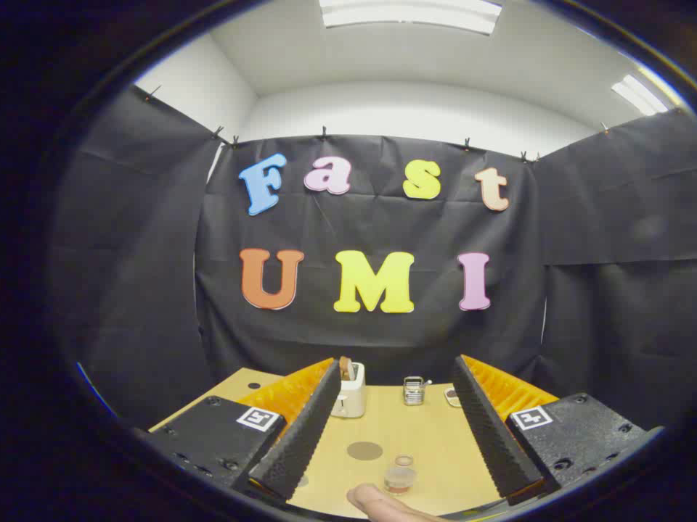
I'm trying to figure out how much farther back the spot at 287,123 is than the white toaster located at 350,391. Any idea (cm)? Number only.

62.7

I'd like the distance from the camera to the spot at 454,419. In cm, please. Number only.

55.2

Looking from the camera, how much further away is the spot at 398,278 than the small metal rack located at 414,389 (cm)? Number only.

31.1

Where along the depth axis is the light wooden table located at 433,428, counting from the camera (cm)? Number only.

52.5

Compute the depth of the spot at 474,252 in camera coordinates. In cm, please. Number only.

99.5

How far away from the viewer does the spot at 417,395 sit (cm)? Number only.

69.4

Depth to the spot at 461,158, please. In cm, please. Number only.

109.5

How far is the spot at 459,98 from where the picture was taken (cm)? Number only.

114.2

